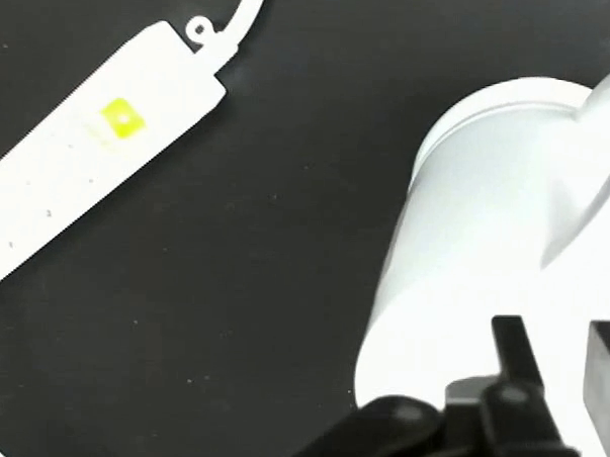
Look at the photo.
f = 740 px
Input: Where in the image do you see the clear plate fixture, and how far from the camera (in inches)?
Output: I don't see any clear plate fixture in this image.
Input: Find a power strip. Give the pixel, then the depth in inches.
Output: (x=32, y=188), 18.8 inches
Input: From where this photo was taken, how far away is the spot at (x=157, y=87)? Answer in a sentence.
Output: The distance between the camera and the spot at (x=157, y=87) comes out to 16.3 inches.
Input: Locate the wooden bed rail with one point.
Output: The camera can't see the wooden bed rail from here.
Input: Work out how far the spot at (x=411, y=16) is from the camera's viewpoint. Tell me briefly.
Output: The spot at (x=411, y=16) is at a depth of 15.0 inches.
